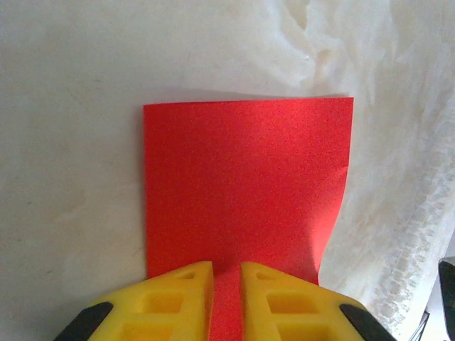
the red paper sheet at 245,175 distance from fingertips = 3 cm
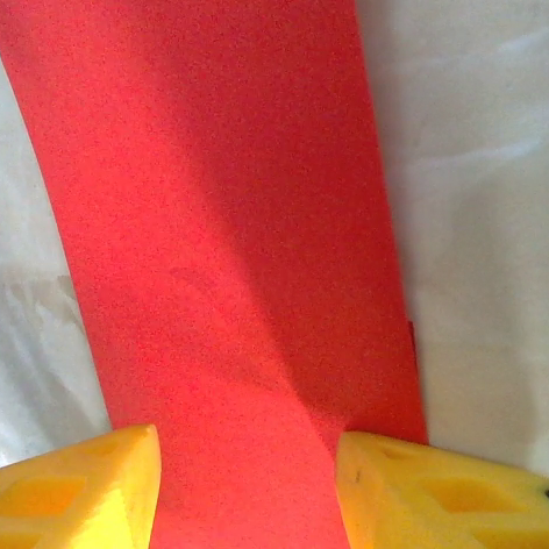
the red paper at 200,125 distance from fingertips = 7 cm
